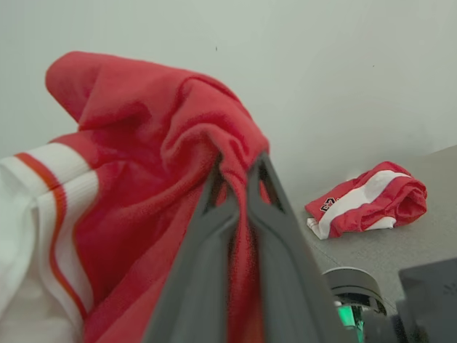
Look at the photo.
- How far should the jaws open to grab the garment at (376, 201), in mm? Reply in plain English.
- To fit around the garment at (376, 201), the fingers should spread 96 mm.
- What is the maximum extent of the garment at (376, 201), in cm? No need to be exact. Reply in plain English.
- The longest side of the garment at (376, 201) is approximately 20 cm.
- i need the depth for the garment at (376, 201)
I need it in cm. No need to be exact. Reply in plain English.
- The range from the camera to the garment at (376, 201) is 59 cm.
